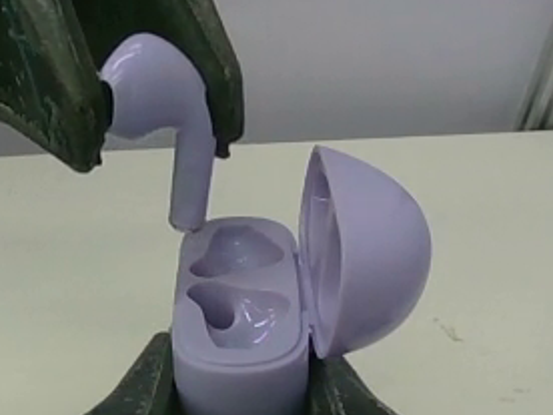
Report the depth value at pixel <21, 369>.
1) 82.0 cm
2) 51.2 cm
2
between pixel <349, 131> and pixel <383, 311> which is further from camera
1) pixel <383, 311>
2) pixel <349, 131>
2
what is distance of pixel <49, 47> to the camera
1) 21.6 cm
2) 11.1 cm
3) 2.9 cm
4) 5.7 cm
2
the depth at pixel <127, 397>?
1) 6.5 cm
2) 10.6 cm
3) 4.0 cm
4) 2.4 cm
2
